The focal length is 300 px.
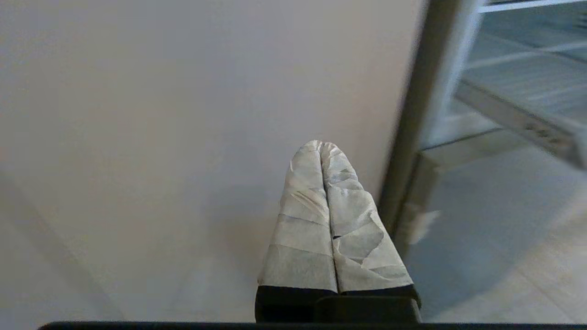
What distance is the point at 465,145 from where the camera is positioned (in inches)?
20.26

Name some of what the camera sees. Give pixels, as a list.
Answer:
- plain pale cupboard panel (183, 115)
